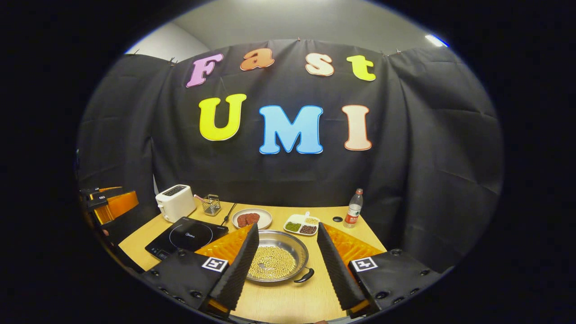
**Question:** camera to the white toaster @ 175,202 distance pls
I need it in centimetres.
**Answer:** 53.3 centimetres

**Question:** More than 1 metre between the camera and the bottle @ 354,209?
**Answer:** nope

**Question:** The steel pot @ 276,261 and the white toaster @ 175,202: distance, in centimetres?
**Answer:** 56.5 centimetres

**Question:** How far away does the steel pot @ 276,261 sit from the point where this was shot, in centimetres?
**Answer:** 40.8 centimetres

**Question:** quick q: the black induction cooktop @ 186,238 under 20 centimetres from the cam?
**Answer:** nope

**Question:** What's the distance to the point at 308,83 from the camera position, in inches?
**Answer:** 27.7 inches

